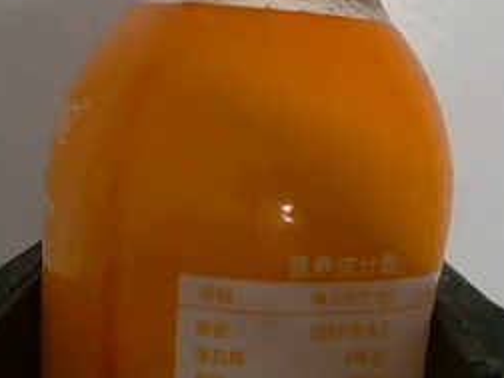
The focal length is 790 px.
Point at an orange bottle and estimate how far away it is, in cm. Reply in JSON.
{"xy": [249, 179], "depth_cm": 9.1}
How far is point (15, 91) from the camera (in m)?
0.173
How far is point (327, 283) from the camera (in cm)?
9.3
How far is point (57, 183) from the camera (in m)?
0.106
